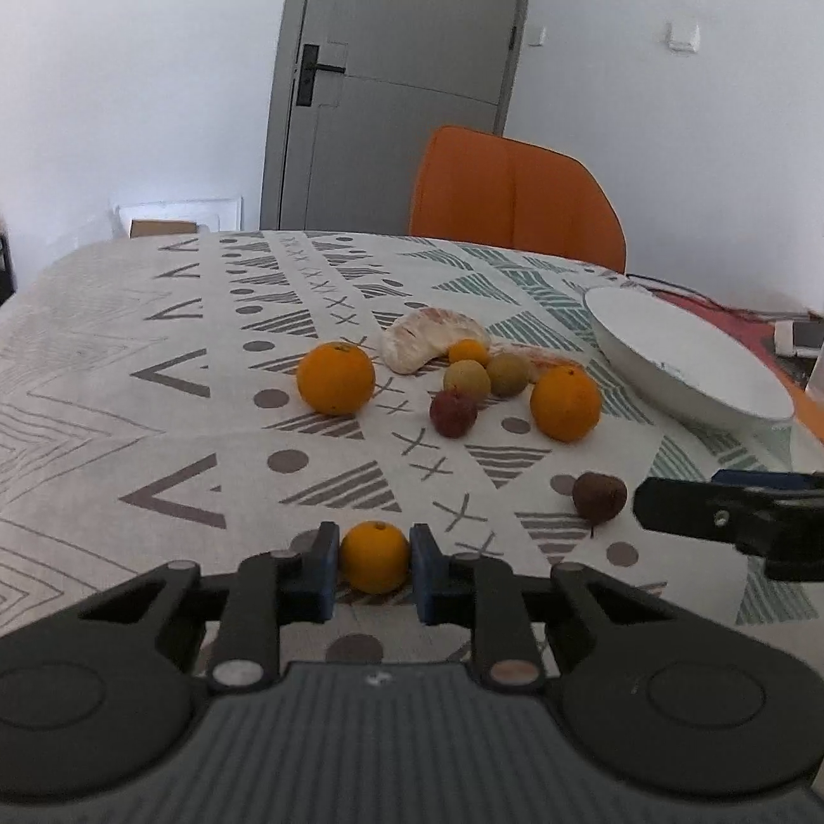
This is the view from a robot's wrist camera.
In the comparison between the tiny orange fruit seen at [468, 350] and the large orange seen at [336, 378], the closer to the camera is the large orange.
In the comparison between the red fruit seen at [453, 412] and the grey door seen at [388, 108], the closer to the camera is the red fruit.
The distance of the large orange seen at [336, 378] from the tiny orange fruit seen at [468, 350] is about 95 mm.
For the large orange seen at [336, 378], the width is 38 mm.
